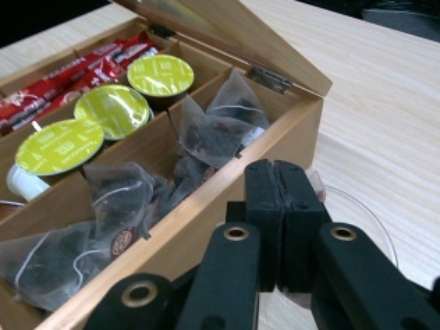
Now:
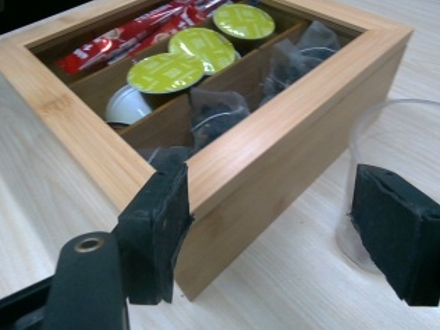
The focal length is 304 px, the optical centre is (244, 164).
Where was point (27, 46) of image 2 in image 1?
out of view
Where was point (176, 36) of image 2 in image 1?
[84, 97]
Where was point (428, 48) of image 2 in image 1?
[369, 82]
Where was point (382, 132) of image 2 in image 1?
hidden
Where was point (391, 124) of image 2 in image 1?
hidden
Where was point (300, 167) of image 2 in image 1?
[205, 244]
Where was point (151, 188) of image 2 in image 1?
on the gripper
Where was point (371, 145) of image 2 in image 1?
hidden
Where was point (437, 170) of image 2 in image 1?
hidden
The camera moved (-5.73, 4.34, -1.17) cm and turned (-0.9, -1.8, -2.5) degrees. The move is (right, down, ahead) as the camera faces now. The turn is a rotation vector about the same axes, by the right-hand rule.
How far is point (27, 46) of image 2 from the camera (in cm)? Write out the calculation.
Match in image 1: out of view, so can't triangulate
Depth ~ 22.8 cm
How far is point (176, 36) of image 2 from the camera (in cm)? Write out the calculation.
Match in image 1: (84, 97)
Lens distortion: small
Corrected for the turn = (84, 97) rotated by (0.9, 1.8, 2.5) degrees = (99, 86)
Disparity in x = 99 - 176 = -77 px
Pixels from centre = 99 - 244 = -145 px
Depth = (focal length * move right - pixels from centre * move ahead) / disparity = (304 * (-5.73) - (-145) * (-1.17)) / (-77) = (-1741.92 - 169.65) / (-77) = -1911.57 / (-77) = 24.8 cm
